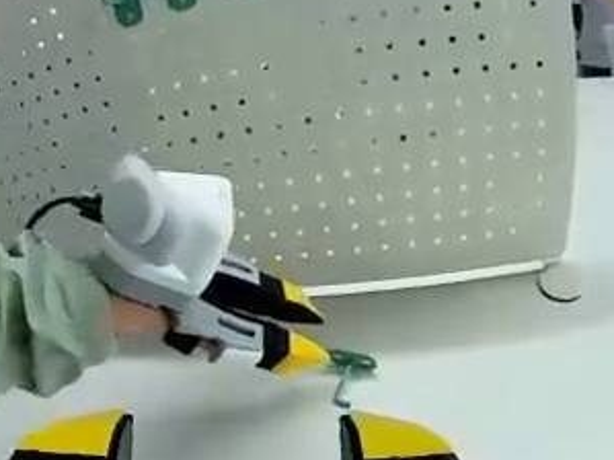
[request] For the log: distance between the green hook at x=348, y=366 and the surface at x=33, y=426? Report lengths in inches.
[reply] approximately 11.4 inches
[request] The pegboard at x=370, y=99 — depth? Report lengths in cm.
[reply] approximately 34.1 centimetres
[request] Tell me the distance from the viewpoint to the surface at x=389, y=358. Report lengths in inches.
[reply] approximately 13.8 inches
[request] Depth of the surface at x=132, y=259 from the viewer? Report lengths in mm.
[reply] approximately 217 millimetres
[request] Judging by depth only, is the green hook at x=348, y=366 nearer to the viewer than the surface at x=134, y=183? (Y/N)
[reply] N
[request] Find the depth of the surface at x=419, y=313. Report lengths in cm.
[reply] approximately 39.1 centimetres
